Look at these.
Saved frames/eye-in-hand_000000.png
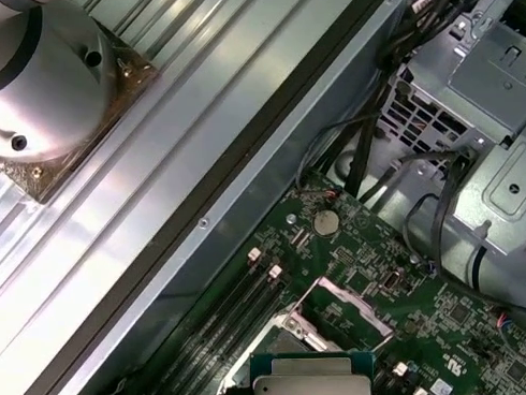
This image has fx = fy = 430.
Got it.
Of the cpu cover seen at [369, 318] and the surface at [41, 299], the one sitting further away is the surface at [41, 299].
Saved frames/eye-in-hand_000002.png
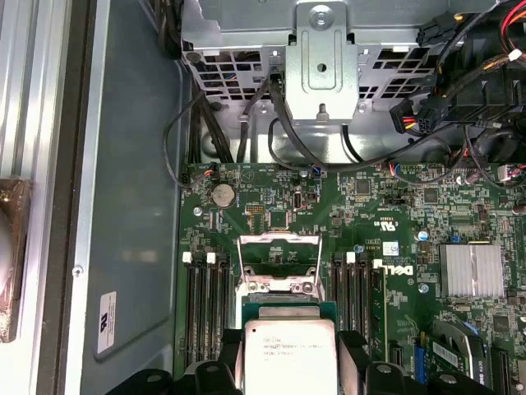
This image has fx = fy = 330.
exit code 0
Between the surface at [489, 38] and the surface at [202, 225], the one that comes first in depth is the surface at [489, 38].
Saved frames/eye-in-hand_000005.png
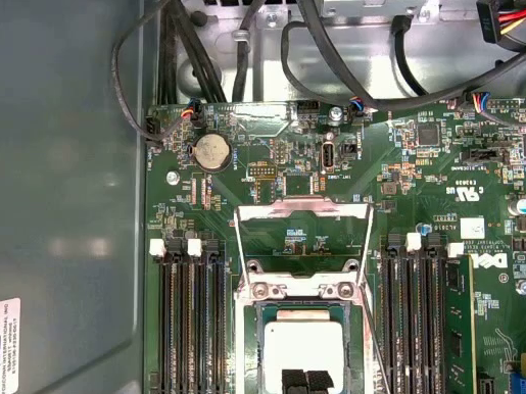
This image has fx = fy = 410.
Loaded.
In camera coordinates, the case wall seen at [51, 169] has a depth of 15.3 cm.
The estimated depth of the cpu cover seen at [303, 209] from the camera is 22.4 cm.
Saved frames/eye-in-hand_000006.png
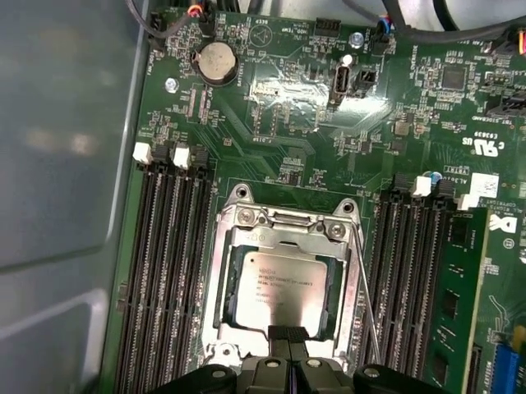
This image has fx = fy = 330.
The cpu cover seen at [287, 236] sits 16.4 cm from the camera.
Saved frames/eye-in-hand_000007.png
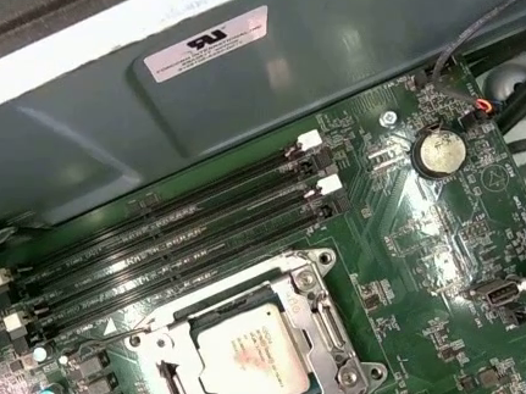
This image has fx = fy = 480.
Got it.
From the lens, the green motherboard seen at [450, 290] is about 22.0 cm away.
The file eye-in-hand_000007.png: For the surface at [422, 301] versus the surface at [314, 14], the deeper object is the surface at [422, 301].
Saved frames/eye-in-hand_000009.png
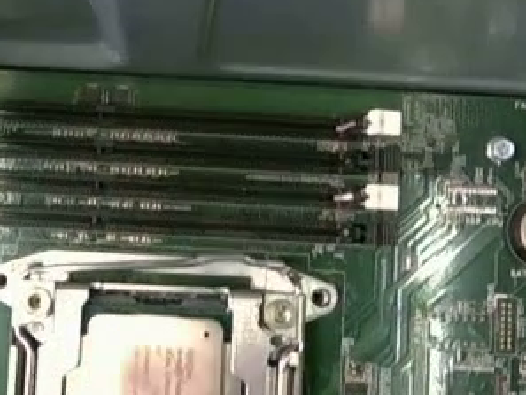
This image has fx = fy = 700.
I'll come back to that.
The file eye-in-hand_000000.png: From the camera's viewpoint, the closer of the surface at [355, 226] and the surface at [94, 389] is the surface at [94, 389].
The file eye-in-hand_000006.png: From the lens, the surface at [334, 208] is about 16.9 cm away.
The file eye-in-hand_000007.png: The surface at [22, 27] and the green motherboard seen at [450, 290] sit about 20.1 cm from each other.
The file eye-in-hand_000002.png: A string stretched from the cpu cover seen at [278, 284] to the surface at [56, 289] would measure 17.1 cm.
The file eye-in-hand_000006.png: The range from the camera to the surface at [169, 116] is 17.6 cm.
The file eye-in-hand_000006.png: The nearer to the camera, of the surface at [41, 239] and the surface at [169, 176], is the surface at [41, 239].
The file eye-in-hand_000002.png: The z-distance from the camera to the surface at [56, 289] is 14.0 cm.
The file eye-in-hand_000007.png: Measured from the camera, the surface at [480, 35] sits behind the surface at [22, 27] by 15.5 cm.
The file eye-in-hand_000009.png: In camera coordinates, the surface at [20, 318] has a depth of 19.3 cm.
